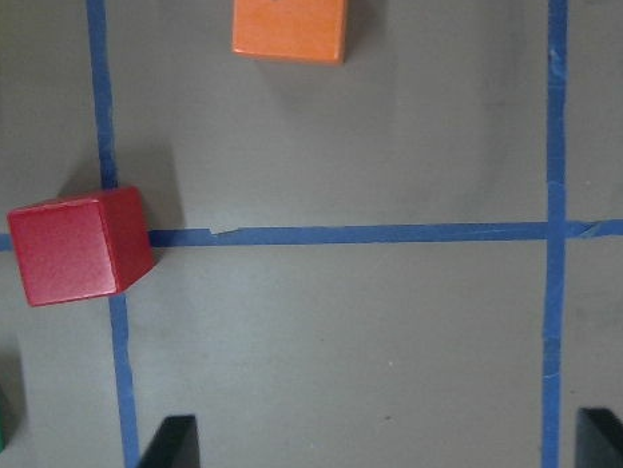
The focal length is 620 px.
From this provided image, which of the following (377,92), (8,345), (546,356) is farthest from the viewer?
(8,345)

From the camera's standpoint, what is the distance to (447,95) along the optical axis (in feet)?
1.06

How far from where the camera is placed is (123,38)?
332 mm

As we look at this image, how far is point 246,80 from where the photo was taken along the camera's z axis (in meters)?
0.33

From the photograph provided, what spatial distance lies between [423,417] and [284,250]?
0.415 feet

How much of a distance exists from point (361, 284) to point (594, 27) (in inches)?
7.21

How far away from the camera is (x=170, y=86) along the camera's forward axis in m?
0.34

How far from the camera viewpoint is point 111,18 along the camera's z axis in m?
0.33

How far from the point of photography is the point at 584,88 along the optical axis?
0.32 m

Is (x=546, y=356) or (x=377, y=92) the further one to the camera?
(x=546, y=356)

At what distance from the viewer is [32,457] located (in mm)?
389

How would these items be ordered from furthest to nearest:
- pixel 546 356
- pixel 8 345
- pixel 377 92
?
pixel 8 345
pixel 546 356
pixel 377 92

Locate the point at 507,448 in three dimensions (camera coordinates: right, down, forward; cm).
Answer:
(11.4, 12.5, 36.3)

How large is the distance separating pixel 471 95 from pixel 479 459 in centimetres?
21.0

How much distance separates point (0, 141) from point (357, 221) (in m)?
0.20

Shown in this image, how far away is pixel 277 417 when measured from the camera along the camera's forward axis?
14.62 inches

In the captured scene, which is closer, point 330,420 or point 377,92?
point 377,92

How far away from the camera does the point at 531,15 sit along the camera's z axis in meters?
0.31

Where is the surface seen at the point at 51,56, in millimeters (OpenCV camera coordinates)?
(-141, -96, 338)

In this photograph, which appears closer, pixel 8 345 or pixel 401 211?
pixel 401 211

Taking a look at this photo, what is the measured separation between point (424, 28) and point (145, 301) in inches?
8.54

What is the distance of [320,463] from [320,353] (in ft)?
0.23

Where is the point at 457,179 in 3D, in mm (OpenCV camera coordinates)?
(79, -29, 333)
